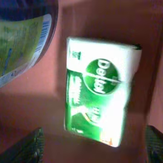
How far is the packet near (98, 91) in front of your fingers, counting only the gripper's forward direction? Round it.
4 cm

